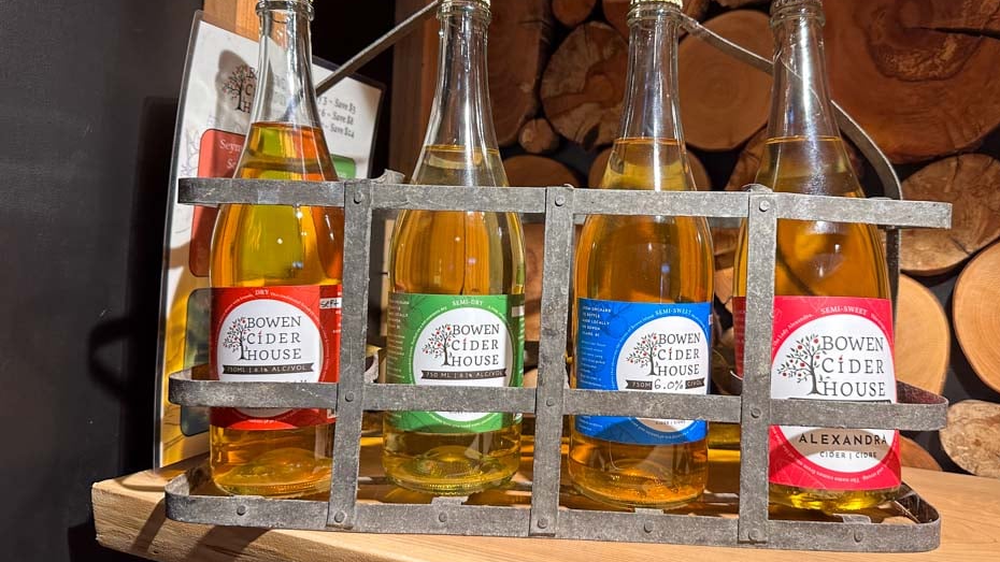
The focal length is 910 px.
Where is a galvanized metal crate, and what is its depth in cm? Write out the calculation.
Pixel: (556, 388)
Endpoints: (171, 377), (942, 399)
Size in pixels = √((942 - 171)² + (399 - 377)²) = 771 px
Physical size ≈ 42.0 cm
Distance = focal length · physical size / size in pixels = 910 · 42.0 / 771 = 49.6 cm
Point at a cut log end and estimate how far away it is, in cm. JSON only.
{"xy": [925, 33], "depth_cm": 69.0}
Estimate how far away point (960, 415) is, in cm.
67.4
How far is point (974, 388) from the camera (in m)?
0.672
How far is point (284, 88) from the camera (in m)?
0.608
